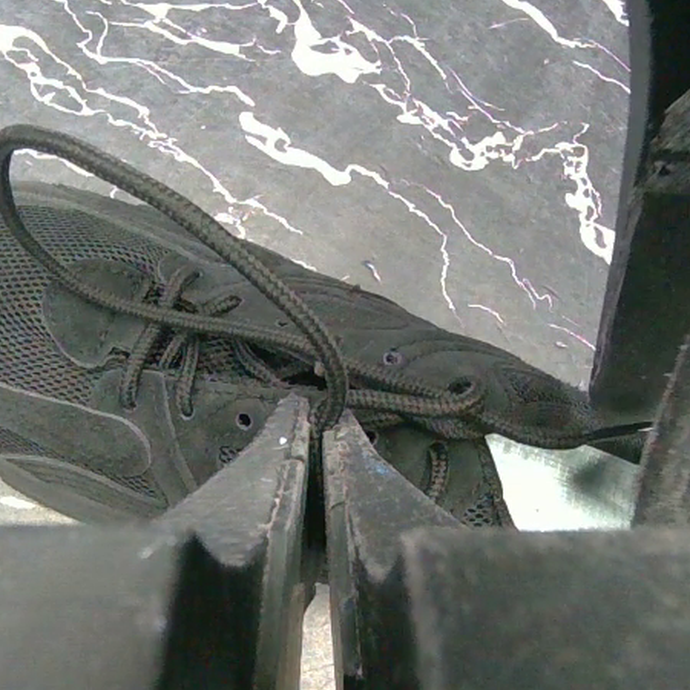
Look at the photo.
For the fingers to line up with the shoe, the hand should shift 0.055m to the left.
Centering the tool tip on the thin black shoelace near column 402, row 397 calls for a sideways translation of 0.019m to the right.
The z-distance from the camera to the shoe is 0.166m.
